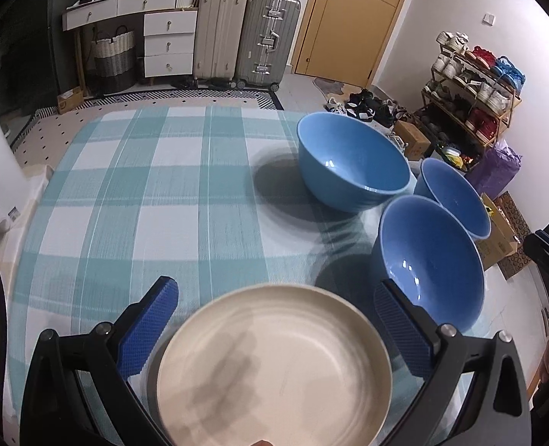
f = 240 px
What's the distance to the spot at pixel (464, 159) from the camera position?
[a] 39 inches [b] 62 inches
Answer: [a]
Please compare the spot at pixel (218, 401) and the spot at pixel (353, 238) and say which is nearer to the camera.
[a] the spot at pixel (353, 238) [b] the spot at pixel (218, 401)
Answer: [b]
Nearer to camera: the spot at pixel (293, 83), or the spot at pixel (159, 55)?
[a] the spot at pixel (293, 83) [b] the spot at pixel (159, 55)
Answer: [b]
For the log: distance between the spot at pixel (293, 83) and the spot at pixel (353, 238)?
[a] 108 inches [b] 76 inches
Answer: [b]
Quick sanity check: the spot at pixel (298, 79) more than 100 inches out from the camera?
[a] No [b] Yes
Answer: [a]
Checking: how far is the spot at pixel (169, 33) from my camera right now?
[a] 42 inches [b] 27 inches
Answer: [a]
Measure the spot at pixel (169, 33) to the spot at pixel (298, 79), straight line.
[a] 101 inches [b] 50 inches [c] 205 inches
Answer: [b]
